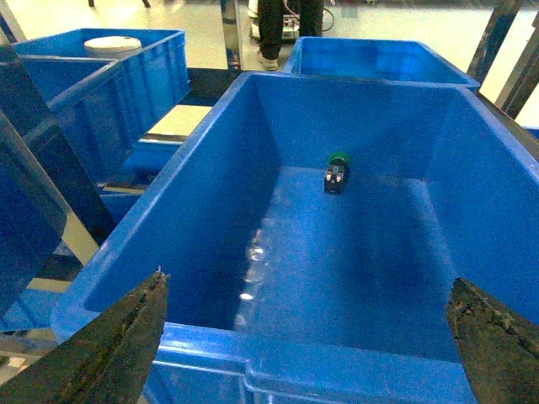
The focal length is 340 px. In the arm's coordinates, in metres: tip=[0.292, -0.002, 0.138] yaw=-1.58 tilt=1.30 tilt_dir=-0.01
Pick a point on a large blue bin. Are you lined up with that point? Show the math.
Large blue bin: at (354, 370)
Where the gripper would land if lowered straight down: (295, 378)
Offset right in the picture ≈ 0.028 m
Offset up in the picture ≈ 0.003 m
Picture right, in the arm's axes = (cos(yaw), sin(yaw)) = (cos(-1.58), sin(-1.58)) = (-0.009, -1.000)
Picture up, in the arm's axes = (-sin(yaw), cos(yaw)) = (1.000, -0.009)
Move = offset right × picture right + offset up × picture up = 0.028 × (-0.009, -1.000) + 0.003 × (1.000, -0.009) = (0.003, -0.028) m
Goal = tip + move = (0.292, -0.002) + (0.003, -0.028) = (0.295, -0.030) m
Length of the move = √(0.003² + (-0.028)²) = 0.028 m
Lined up (within 0.02 m)? 0.028 ≥ 0.02, so no
